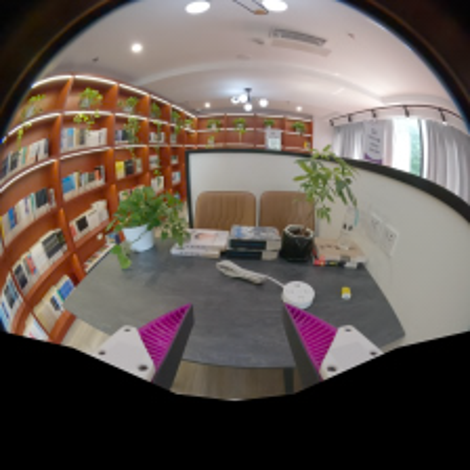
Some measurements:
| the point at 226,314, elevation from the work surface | 0.000 m |
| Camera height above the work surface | 0.417 m |
